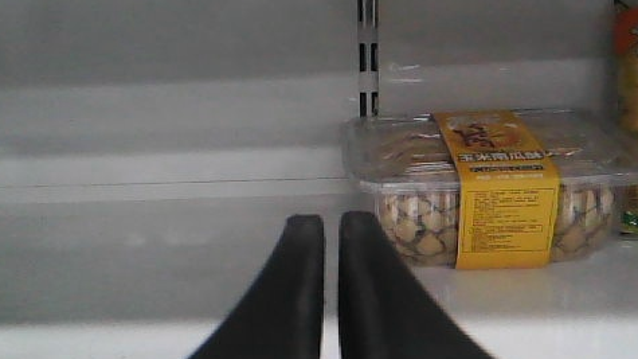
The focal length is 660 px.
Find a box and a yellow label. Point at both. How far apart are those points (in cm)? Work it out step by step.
Box: pixel (398, 157), depth ≈ 55.1 cm
Yellow label: pixel (508, 175), depth ≈ 49.9 cm
Difference in the image plane ≈ 7.7 cm
Depth difference = 55.1 − 49.9 = 5.2 cm
Total distance = √(difference in the image plane² + depth difference²) = √(7.7² + 5.2²) = 9.3 cm
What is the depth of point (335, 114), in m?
0.661
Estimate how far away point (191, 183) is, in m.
0.689
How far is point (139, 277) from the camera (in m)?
0.565
